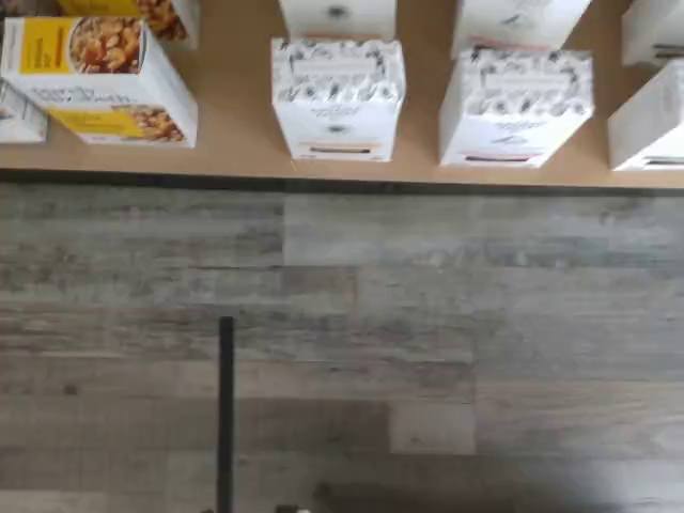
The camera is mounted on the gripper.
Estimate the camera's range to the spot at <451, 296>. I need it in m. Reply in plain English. Close to 0.829 metres.
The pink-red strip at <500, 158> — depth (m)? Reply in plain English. 0.739 metres.
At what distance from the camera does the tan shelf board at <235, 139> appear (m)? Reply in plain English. 0.787 metres.
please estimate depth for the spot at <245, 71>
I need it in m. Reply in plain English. Around 0.800 metres.
